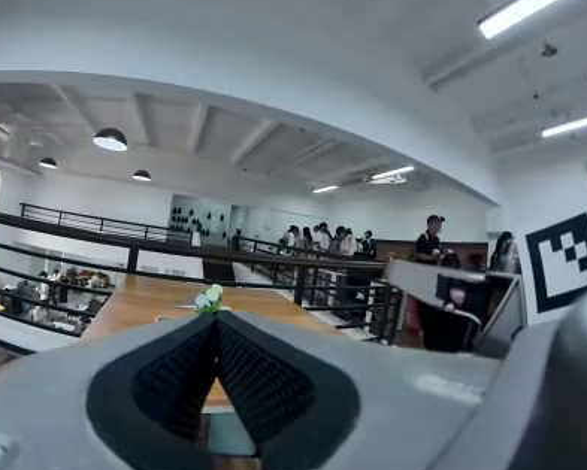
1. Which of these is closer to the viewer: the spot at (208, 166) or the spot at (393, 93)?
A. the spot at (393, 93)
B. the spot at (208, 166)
A
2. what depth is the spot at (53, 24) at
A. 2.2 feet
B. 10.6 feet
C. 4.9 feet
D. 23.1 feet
A
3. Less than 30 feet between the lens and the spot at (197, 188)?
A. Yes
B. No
A
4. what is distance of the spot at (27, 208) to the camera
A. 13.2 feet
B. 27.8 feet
A
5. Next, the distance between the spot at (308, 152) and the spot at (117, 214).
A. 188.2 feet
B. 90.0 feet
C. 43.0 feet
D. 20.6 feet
D
